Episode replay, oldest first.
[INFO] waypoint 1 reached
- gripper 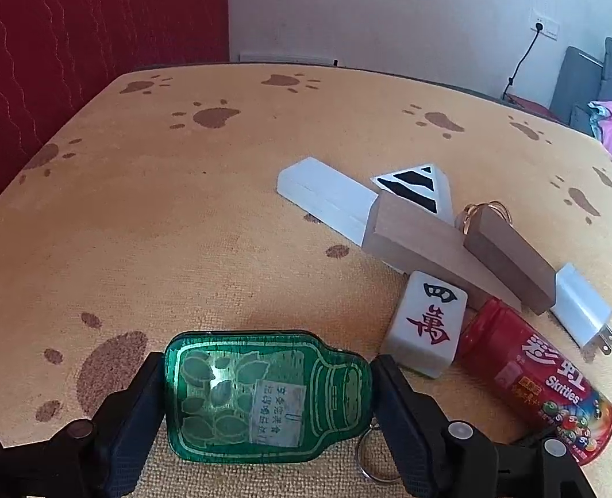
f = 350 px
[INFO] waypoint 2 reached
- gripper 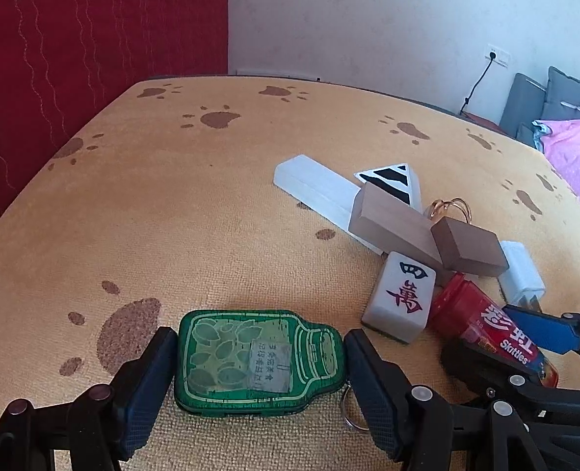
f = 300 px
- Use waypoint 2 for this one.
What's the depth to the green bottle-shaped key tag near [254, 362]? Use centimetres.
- 9.8 centimetres.
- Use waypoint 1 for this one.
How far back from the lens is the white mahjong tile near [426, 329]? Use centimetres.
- 13.2 centimetres.
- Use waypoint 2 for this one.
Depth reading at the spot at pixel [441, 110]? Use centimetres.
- 43.5 centimetres.
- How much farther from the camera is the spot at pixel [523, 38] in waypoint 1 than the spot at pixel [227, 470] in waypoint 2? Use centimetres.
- 108.2 centimetres.
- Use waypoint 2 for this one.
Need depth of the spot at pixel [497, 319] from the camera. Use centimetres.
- 11.9 centimetres.
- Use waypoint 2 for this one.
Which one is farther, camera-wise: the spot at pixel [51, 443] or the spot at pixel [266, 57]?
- The spot at pixel [266, 57].
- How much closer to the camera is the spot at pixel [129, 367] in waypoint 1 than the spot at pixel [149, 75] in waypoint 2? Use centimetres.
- 32.2 centimetres.
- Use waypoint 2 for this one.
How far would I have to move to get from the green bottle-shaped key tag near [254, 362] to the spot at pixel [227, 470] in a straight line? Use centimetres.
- 4.6 centimetres.
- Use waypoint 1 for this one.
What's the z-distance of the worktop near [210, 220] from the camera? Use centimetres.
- 19.0 centimetres.
